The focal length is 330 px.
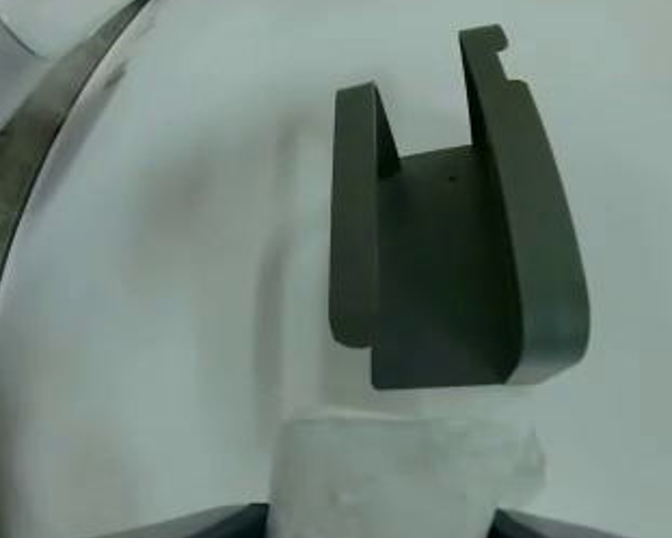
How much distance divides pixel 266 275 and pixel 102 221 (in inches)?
12.01

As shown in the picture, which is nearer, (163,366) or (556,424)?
(556,424)

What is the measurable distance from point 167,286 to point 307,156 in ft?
0.576

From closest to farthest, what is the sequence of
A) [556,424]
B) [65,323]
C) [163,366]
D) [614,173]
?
[556,424], [614,173], [163,366], [65,323]

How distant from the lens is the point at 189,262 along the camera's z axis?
29.9 centimetres

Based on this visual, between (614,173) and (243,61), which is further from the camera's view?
(243,61)

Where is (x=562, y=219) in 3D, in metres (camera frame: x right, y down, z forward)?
(0.069, -0.018, 0.089)

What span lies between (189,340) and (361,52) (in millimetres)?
324

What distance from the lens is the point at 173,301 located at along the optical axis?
28.9 cm

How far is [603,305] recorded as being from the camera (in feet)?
0.482

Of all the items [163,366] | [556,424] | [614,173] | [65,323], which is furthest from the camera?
[65,323]

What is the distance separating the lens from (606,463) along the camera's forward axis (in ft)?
0.371

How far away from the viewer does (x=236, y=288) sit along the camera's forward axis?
0.263 metres

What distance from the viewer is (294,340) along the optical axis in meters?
0.221

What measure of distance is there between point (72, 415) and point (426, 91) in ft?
1.594

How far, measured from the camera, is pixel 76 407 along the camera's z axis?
0.973 feet

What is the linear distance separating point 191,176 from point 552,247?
352 millimetres

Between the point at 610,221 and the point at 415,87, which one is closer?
the point at 610,221

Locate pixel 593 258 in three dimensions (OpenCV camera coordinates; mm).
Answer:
(148, -13, 160)

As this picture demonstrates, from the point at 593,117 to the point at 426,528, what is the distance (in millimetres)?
277

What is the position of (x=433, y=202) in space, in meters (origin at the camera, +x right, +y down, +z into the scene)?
(0.063, -0.046, 0.213)

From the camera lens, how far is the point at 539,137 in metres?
0.103

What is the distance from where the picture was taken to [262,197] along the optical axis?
0.290 m
